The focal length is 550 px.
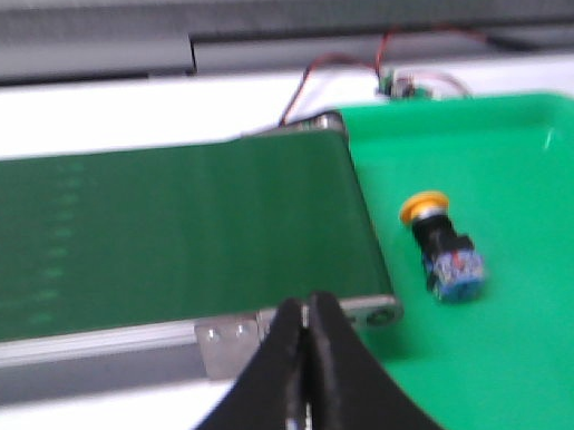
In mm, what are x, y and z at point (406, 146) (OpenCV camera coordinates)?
(107, -61, 486)

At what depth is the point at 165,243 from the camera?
33.5cm

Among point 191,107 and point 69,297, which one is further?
point 191,107

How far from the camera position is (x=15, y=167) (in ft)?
1.239

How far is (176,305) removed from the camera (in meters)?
0.306

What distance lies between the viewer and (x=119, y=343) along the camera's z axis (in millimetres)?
301

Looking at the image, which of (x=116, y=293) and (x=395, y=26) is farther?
(x=395, y=26)

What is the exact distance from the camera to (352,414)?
72mm

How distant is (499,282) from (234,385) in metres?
0.349

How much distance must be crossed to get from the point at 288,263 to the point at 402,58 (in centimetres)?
34.3

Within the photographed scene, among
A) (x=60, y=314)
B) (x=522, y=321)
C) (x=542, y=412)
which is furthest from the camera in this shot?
(x=522, y=321)

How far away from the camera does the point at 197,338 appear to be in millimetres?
303

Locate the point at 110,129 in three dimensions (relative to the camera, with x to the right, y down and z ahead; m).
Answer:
(-0.162, -0.079, 0.509)

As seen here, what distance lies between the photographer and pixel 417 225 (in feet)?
1.321

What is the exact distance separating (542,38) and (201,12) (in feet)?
1.189

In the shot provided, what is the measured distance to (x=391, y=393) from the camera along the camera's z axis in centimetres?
7.7

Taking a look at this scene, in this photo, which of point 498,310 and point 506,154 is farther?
point 506,154

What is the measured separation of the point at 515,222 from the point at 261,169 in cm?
20.6

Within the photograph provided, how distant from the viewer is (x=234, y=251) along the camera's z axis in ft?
1.082

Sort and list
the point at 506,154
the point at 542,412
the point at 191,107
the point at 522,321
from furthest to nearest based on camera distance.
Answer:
the point at 191,107 → the point at 506,154 → the point at 522,321 → the point at 542,412

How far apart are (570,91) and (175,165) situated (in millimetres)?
402

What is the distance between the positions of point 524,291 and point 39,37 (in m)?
0.460

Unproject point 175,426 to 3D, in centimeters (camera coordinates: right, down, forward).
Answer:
(-6.5, 12.4, 33.3)
